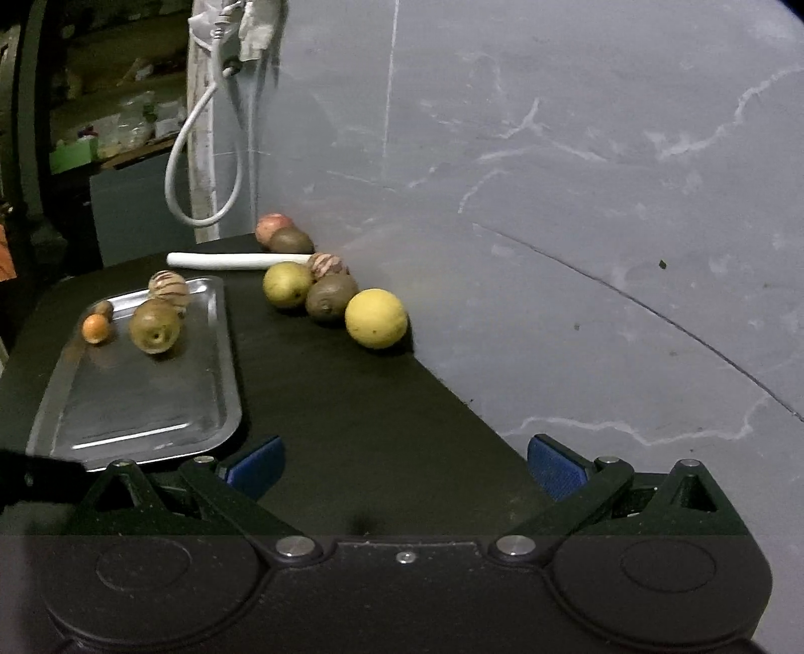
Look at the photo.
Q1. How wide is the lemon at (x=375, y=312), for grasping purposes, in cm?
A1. 5.7 centimetres.

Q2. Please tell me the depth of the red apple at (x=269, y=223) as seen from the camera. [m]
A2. 0.524 metres.

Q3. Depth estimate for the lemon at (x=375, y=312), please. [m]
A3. 0.328 metres.

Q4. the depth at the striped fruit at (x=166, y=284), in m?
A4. 0.344 metres.

